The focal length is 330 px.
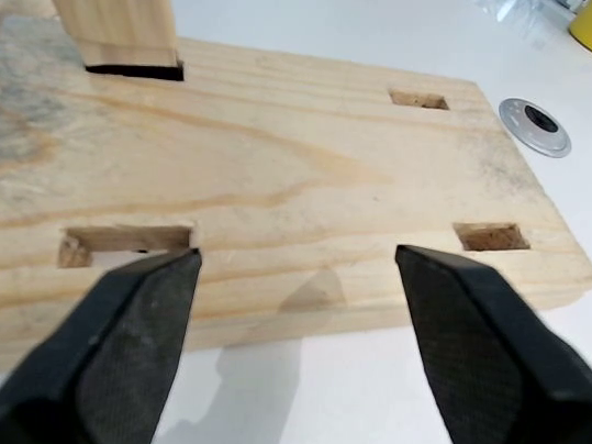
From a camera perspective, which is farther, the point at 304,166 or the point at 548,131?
the point at 548,131

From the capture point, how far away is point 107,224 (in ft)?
0.332

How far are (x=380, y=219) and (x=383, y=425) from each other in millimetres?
75

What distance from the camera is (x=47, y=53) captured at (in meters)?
0.132

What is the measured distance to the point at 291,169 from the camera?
13.3 cm

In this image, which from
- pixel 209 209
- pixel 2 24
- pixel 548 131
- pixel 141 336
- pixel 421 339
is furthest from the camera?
pixel 548 131

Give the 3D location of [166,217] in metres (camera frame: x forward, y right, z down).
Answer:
(0.108, -0.042, -0.002)

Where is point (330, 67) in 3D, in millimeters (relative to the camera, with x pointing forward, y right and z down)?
(179, 17, -79)

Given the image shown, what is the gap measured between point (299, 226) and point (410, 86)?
122 millimetres

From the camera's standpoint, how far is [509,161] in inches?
7.01

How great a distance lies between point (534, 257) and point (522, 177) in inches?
1.96

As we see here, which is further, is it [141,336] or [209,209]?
[209,209]

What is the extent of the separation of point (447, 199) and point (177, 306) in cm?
12.1

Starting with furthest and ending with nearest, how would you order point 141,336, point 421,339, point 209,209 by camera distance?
point 209,209, point 421,339, point 141,336

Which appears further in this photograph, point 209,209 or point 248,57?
point 248,57

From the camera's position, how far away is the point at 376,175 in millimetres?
145

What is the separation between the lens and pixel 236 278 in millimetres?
103

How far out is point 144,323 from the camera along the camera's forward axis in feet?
0.212

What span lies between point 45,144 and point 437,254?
0.127m

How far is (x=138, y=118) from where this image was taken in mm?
127

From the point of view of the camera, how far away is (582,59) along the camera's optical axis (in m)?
0.383

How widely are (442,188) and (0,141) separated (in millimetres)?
167

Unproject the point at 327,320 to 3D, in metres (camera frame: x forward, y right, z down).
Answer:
(0.115, 0.011, 0.034)
